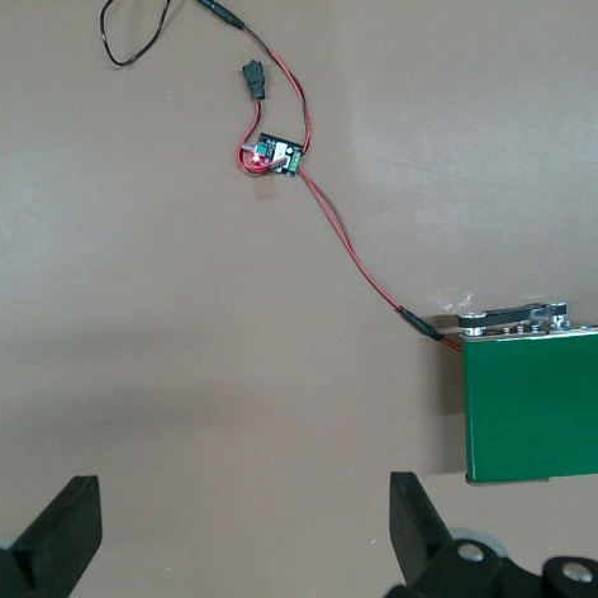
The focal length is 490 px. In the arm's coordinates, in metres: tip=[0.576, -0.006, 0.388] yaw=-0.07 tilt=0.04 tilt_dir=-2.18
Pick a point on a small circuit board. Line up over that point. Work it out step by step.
Small circuit board: at (273, 148)
Where the gripper would land: (277, 311)
Error right in the picture ≈ 0.000 m
Error up in the picture ≈ 0.177 m
Picture right, in the arm's axes = (cos(yaw), sin(yaw)) = (cos(-0.07), sin(-0.07)) = (0.998, -0.070)
Picture up, in the arm's axes = (-sin(yaw), cos(yaw)) = (0.070, 0.998)
Move = error right × picture right + error up × picture up = 0.000 × (0.998, -0.070) + 0.177 × (0.070, 0.998) = (0.012, 0.177) m
New position = tip + move = (0.576, -0.006) + (0.012, 0.177) = (0.588, 0.171) m
Length of the move = √(0.012² + 0.177²) = 0.177 m
Lined up before the move (within 0.02 m)? 0.177 ≥ 0.02, so no
